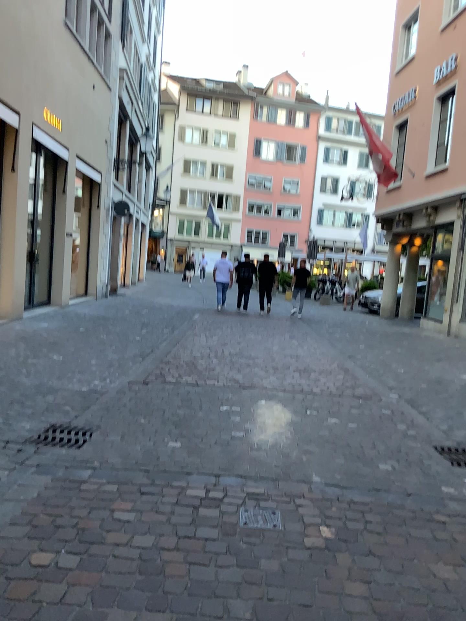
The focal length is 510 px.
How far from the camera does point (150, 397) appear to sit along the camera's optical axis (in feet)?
15.8

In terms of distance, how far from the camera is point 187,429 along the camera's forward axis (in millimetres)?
4031

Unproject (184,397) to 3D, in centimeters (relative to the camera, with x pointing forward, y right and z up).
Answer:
(486, -45, -89)

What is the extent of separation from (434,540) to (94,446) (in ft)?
7.34

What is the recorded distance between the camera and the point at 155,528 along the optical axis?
2.47m

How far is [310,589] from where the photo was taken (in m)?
2.05

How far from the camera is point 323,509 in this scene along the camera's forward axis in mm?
2805

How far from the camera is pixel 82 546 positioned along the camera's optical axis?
2.28m

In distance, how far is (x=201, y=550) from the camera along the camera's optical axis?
2.29m

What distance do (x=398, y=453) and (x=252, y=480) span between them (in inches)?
53.0

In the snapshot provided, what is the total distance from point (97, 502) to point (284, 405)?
2.40m

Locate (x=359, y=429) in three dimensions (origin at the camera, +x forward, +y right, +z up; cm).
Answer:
(433, 107, -106)

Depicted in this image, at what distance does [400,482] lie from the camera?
10.9ft

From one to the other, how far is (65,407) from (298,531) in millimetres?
2622

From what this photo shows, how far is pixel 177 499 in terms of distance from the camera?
2801mm

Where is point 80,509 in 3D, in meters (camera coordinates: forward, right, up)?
(2.63, -0.78, -1.05)
